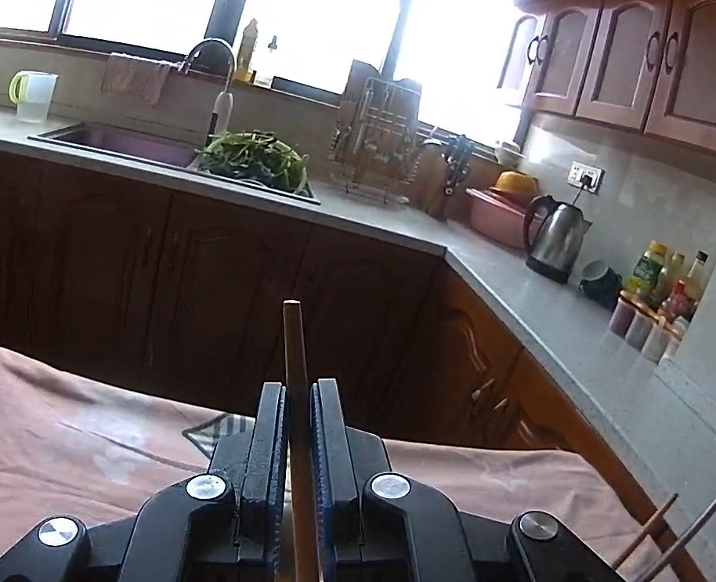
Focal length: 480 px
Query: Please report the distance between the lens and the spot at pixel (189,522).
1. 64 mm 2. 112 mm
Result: 1
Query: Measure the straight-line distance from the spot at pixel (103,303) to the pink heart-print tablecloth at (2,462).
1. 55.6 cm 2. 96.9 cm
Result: 2
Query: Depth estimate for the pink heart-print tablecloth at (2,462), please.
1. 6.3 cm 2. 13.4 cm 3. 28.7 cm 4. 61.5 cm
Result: 3
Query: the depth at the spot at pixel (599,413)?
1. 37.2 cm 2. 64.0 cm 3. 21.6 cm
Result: 2
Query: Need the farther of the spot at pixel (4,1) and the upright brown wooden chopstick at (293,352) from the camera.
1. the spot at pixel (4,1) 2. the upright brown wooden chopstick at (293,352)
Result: 1
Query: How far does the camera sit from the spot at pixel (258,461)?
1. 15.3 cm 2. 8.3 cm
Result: 2
